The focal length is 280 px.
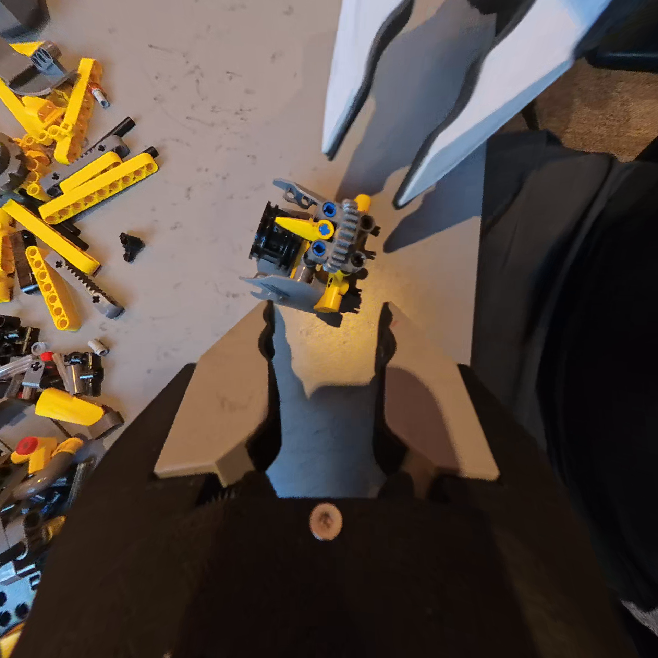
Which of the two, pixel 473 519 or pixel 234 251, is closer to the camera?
pixel 473 519

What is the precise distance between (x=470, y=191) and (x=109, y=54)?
0.250 meters

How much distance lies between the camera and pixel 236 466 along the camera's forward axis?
0.214ft

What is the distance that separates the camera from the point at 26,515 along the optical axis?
114 mm

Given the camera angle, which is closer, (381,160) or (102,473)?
(102,473)

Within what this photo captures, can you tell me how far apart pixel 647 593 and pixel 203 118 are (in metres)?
0.448

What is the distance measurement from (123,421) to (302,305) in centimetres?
11.8

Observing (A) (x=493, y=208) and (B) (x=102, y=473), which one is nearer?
(B) (x=102, y=473)

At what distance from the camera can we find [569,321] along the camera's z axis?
0.696 ft

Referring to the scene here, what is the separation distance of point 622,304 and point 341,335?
0.615ft

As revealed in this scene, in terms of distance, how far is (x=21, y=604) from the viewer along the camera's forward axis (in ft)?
0.383

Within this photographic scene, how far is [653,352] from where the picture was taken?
156mm

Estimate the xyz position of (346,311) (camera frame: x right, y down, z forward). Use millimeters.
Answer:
(10, -10, 154)

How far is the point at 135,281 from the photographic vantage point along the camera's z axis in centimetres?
16.4

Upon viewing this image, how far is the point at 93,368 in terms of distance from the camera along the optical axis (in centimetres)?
15.4

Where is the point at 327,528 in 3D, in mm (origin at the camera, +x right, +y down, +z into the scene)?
(0, 38, 53)

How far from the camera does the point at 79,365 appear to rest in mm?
154
